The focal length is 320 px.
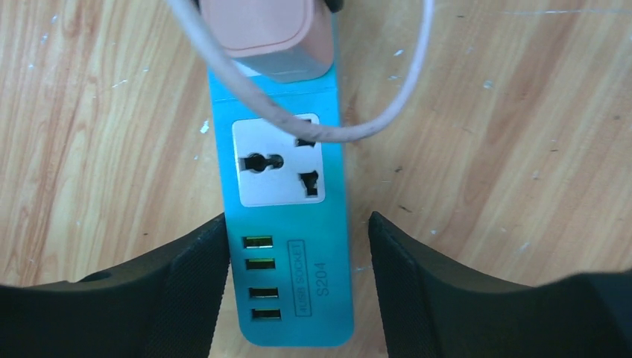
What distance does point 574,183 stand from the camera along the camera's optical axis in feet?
0.45

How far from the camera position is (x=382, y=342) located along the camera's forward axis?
0.16 metres

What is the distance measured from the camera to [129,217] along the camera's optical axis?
16.9cm

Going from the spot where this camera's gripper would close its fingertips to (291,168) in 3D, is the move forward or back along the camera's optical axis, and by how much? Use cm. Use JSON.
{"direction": "back", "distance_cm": 2.5}

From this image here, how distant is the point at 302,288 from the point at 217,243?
3.8cm

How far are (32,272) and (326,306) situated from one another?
174 mm

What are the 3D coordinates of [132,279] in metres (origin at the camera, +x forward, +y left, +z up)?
(0.072, 0.041, -0.023)

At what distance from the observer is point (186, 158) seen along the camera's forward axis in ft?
0.52

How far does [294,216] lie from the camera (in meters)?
0.13

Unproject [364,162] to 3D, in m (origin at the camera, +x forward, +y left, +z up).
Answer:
(0.149, -0.024, 0.007)

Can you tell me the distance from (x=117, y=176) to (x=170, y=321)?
0.367 ft

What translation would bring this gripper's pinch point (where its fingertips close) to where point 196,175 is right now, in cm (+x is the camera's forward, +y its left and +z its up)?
(1.1, 5.2, 2.0)

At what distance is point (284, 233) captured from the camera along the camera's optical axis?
128mm

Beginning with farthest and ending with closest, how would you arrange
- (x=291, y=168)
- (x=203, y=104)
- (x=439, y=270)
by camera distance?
(x=203, y=104)
(x=291, y=168)
(x=439, y=270)

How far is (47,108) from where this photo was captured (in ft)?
0.54

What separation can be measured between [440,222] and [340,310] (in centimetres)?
6.1

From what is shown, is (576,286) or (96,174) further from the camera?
(96,174)

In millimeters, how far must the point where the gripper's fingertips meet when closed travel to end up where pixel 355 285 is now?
44

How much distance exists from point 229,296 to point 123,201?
75 mm

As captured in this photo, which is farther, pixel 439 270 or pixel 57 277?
pixel 57 277

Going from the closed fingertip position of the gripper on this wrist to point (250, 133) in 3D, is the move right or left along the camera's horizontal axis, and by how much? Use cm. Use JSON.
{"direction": "left", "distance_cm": 1.8}

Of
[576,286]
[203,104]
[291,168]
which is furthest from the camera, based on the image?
[203,104]

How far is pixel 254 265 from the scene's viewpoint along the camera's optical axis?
131 mm

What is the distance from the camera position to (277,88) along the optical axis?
0.12 meters

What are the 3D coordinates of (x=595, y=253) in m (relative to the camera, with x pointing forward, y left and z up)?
(0.141, -0.126, -0.034)

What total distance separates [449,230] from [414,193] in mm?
24

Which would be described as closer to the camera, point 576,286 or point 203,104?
point 576,286
